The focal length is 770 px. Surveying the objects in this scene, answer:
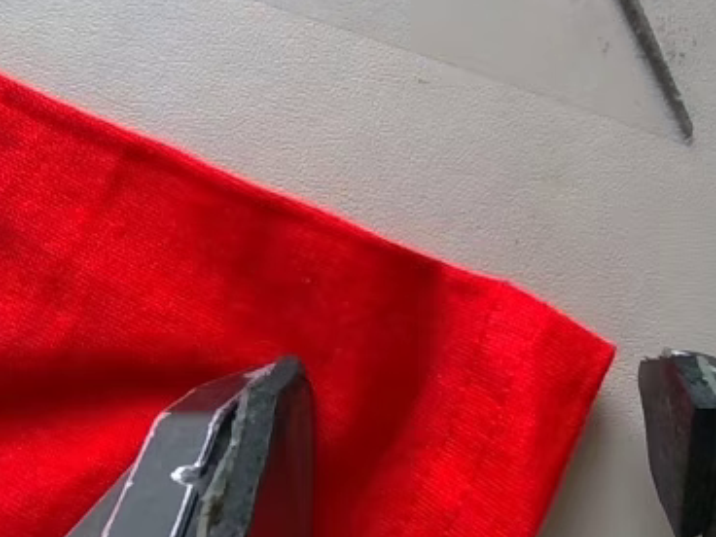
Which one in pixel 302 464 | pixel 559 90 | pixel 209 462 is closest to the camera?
pixel 209 462

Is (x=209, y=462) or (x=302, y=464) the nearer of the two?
(x=209, y=462)

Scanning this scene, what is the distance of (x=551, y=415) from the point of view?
0.102 metres

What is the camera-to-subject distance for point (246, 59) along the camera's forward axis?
112mm

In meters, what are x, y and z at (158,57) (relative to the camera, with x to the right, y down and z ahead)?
(-0.028, -0.030, 0.111)

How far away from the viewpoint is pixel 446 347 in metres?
0.105

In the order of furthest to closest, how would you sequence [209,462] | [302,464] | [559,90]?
[559,90]
[302,464]
[209,462]

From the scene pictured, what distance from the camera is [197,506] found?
0.067 meters

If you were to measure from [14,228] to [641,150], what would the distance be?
9.0cm

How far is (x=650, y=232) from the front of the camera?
11.0 centimetres

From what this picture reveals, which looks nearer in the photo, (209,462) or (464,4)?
(209,462)

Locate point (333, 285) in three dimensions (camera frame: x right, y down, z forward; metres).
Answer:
(-0.003, 0.002, 0.107)

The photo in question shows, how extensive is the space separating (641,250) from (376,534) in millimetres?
55

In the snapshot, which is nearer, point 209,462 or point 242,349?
point 209,462

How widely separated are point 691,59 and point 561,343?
5.1 cm

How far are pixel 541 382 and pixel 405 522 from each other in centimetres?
2.6

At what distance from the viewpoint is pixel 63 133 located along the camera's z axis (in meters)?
0.110

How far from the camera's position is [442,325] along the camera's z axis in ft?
0.348

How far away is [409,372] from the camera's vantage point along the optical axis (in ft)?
0.345

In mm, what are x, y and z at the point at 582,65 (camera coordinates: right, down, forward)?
(34, -31, 116)

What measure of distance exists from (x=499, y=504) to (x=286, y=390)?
33 mm

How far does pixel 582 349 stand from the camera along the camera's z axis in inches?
4.12
